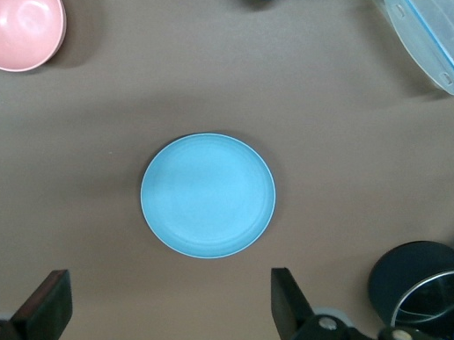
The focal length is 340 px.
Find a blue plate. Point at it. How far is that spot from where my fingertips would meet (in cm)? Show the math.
Where the fingertips would meet: pixel (172, 273), depth ≈ 16.4 cm
Blue plate: pixel (208, 194), depth ≈ 52.8 cm
Forward = object depth - fingertip depth = 52.8 - 16.4 = 36.4 cm
Right of the fingertips ≈ 3.1 cm
Down from the fingertips ≈ 1.0 cm
Distance = √(forward² + right² + down²) = √(36.4² + 3.1² + 1.0²) = 36.5 cm
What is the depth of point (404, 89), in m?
0.478
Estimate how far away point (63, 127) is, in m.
0.514
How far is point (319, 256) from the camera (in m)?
0.551
